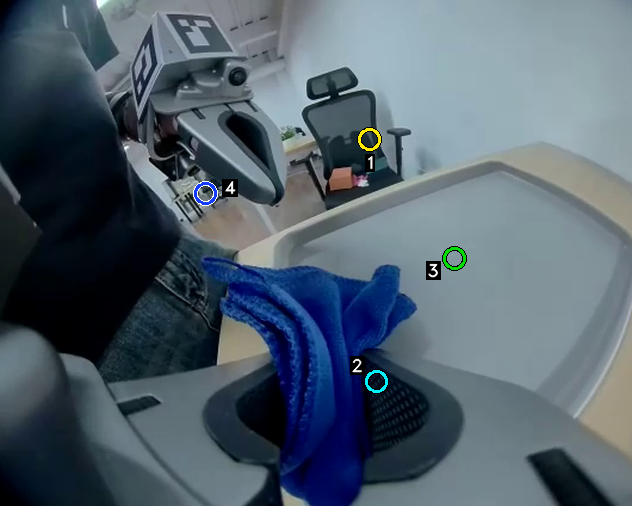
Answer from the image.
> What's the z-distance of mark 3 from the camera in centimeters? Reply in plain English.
Roughly 13.4 cm.
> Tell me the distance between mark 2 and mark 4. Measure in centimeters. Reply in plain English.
Around 521.8 cm, point to point.
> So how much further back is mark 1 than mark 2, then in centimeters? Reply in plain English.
107.2 cm more distance.
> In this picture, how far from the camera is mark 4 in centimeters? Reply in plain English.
Estimated at 416.5 cm.
